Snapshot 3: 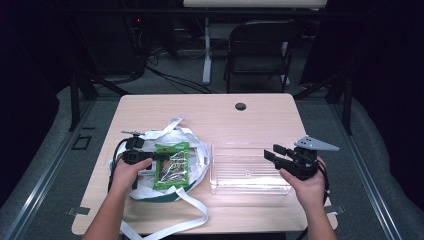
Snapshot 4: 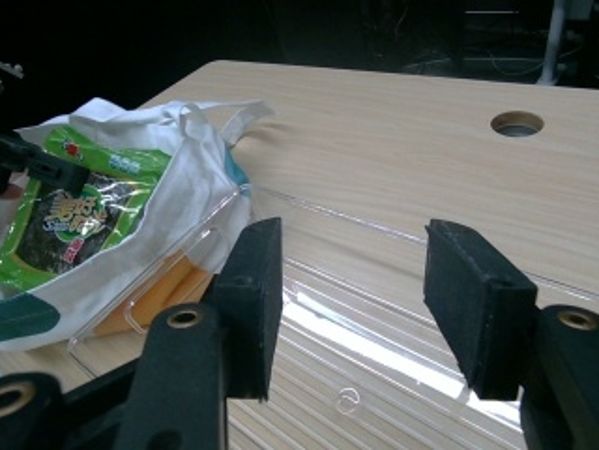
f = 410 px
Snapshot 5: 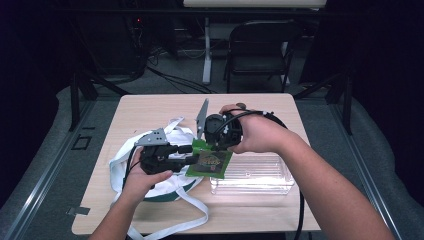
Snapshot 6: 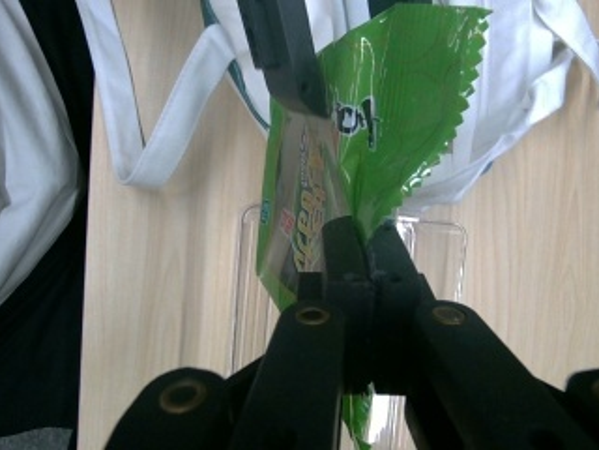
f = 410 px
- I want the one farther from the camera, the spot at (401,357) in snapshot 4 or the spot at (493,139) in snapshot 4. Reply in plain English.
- Of the spot at (401,357) in snapshot 4 and the spot at (493,139) in snapshot 4, the more distant from the viewpoint is the spot at (493,139) in snapshot 4.
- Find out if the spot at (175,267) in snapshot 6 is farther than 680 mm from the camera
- No
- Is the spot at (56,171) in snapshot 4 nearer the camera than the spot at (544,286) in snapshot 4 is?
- No
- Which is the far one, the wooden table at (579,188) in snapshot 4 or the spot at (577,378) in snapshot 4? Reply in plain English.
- As for the wooden table at (579,188) in snapshot 4 and the spot at (577,378) in snapshot 4, the farther away is the wooden table at (579,188) in snapshot 4.
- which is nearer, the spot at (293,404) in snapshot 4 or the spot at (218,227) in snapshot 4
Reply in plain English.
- Comparing the spot at (293,404) in snapshot 4 and the spot at (218,227) in snapshot 4, the smaller distance from the camera belongs to the spot at (293,404) in snapshot 4.
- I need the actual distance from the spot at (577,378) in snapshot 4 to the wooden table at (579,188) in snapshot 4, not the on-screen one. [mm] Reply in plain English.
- Going straight from the spot at (577,378) in snapshot 4 to the wooden table at (579,188) in snapshot 4 covers 337 mm.
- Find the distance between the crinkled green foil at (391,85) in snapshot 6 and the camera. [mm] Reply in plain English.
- The crinkled green foil at (391,85) in snapshot 6 appears at a camera distance of 77 mm.
